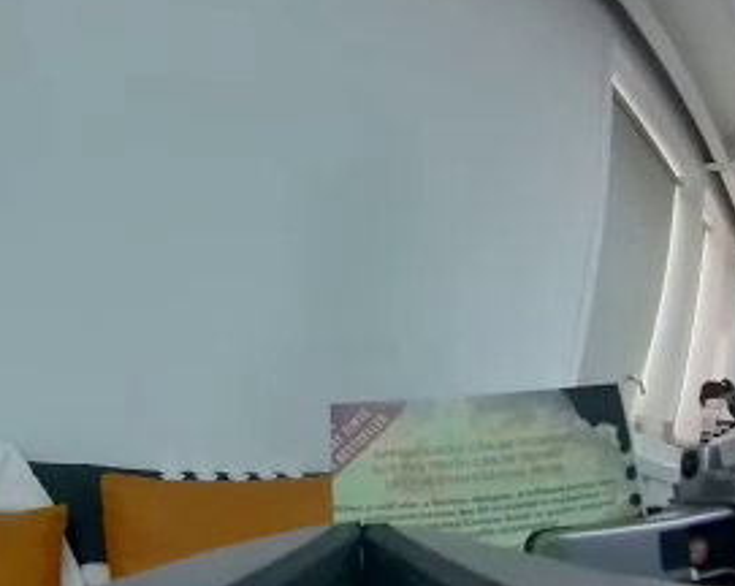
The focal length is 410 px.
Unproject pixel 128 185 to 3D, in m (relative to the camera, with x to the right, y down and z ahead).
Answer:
(-0.407, -0.191, 0.636)

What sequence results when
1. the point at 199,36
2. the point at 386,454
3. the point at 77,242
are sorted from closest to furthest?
the point at 386,454 → the point at 77,242 → the point at 199,36

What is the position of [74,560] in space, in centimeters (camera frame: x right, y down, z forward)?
(-46.0, 41.3, 47.5)

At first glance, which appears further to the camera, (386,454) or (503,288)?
(503,288)

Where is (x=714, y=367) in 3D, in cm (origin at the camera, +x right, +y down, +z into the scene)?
(337.0, 65.0, 328.3)

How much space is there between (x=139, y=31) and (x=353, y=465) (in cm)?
82.0

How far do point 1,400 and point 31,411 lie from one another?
53 mm

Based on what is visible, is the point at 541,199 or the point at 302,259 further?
the point at 541,199

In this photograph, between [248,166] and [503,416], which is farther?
[248,166]

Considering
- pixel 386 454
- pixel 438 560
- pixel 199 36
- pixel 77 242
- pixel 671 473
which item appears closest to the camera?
pixel 438 560

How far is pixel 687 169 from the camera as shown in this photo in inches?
105.06

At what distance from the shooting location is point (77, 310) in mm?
590

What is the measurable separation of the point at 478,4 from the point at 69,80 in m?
1.14

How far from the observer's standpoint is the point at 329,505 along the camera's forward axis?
2.274 ft

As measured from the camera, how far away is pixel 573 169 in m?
1.43

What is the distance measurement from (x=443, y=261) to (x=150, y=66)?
0.79 meters

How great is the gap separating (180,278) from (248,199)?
0.20 meters

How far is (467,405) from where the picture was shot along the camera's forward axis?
21.2 centimetres

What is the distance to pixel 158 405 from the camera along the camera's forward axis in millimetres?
668

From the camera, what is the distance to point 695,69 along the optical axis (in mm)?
1952

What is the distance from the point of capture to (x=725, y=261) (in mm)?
3304

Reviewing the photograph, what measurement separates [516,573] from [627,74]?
2.50 metres

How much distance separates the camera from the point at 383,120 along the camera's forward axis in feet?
3.07
